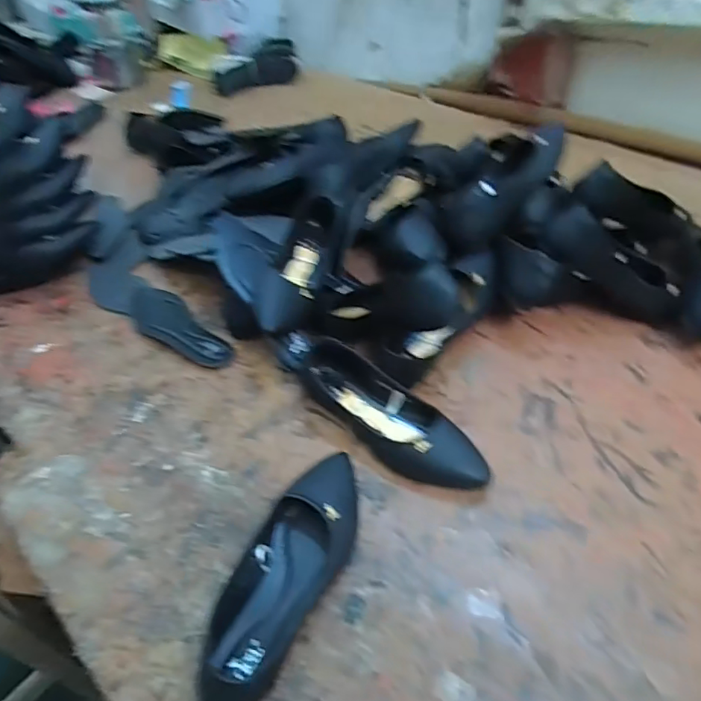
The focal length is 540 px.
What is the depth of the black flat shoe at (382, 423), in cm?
59.1
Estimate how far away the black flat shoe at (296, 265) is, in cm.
73.5
